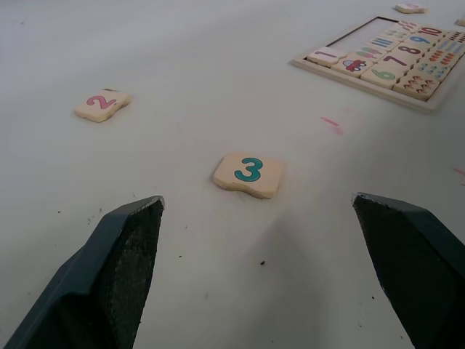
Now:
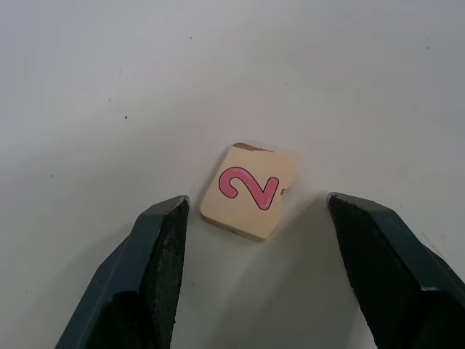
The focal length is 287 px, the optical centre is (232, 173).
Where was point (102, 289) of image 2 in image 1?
on the gripper
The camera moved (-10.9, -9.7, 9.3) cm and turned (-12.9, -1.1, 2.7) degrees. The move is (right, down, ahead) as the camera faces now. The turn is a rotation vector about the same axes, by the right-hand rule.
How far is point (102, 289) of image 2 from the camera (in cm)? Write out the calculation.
Match in image 1: it moves with the camera, so can't triangulate
Estimated depth ~ 5.7 cm
